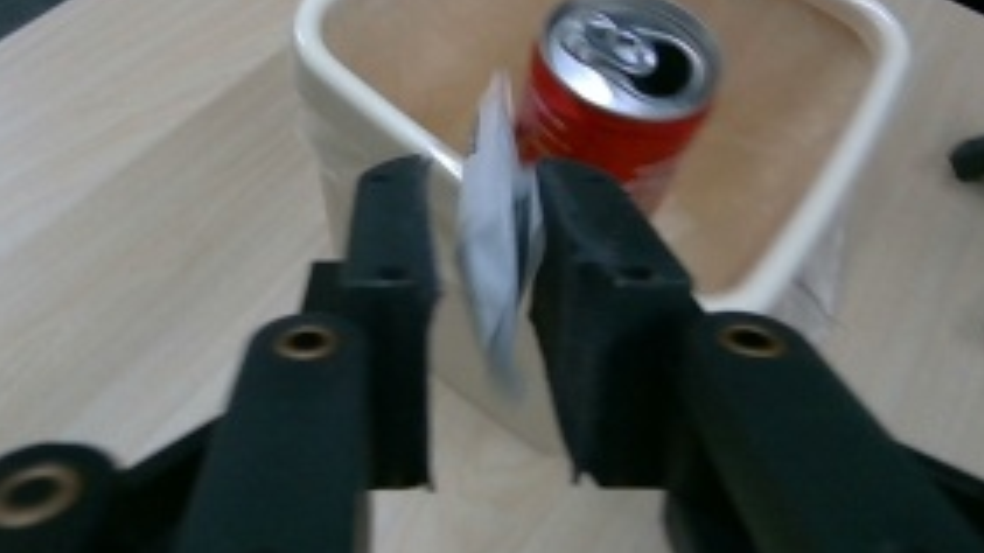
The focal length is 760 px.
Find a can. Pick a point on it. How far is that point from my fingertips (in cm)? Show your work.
Where the fingertips would meet: at (488, 222), depth ≈ 11.4 cm
Can: at (628, 61), depth ≈ 22.3 cm
Ahead = object depth - fingertip depth = 22.3 - 11.4 = 10.9 cm
Right of the fingertips ≈ 5.0 cm
Down from the fingertips ≈ -4.0 cm
Total distance = √(ahead² + right² + down²) = √(10.9² + 5.0² + (-4.0)²) = 12.6 cm
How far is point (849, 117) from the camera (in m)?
0.231
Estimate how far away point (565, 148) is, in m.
0.226
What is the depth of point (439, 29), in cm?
30.1
